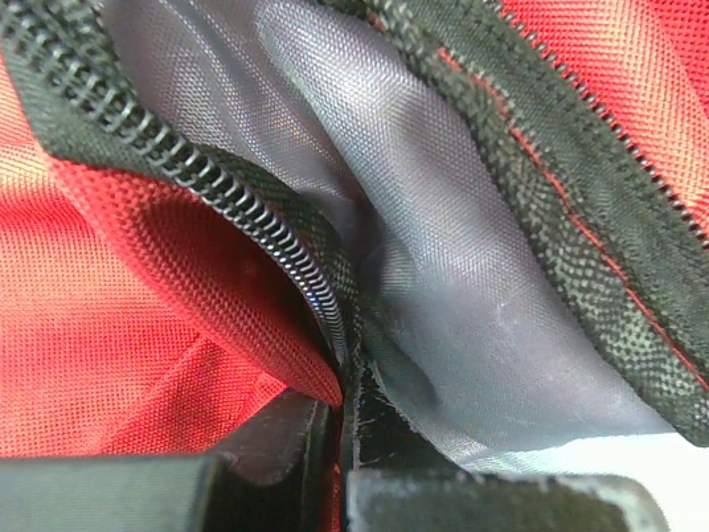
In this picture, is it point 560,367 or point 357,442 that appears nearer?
point 357,442

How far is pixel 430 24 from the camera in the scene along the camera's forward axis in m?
0.10

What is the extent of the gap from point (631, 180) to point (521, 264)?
27 mm

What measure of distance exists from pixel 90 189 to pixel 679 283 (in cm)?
10.6

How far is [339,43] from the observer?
98 millimetres

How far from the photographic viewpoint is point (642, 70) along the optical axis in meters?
0.10

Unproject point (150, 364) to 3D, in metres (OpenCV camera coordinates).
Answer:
(-0.052, 0.025, 0.133)

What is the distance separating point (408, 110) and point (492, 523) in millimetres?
81

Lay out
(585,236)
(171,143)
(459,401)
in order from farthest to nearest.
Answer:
(459,401)
(585,236)
(171,143)

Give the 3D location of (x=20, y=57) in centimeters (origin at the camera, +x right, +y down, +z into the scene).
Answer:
(-4.3, -2.7, 6.7)

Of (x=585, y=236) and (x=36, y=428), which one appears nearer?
(x=585, y=236)

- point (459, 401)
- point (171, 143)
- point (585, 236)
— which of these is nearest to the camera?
point (171, 143)

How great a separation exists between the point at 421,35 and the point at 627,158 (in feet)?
0.15

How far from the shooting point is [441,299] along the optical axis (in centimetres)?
11.0

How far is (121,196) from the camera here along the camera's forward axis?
7.6cm

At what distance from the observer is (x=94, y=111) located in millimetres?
70

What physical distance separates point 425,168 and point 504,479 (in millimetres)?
76

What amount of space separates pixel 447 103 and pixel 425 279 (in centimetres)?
3.6

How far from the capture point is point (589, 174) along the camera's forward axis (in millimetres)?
99

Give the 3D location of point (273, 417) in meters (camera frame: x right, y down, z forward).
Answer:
(-0.015, 0.027, 0.093)

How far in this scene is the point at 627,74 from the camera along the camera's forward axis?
10.0 centimetres

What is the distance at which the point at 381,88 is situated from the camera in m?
0.10
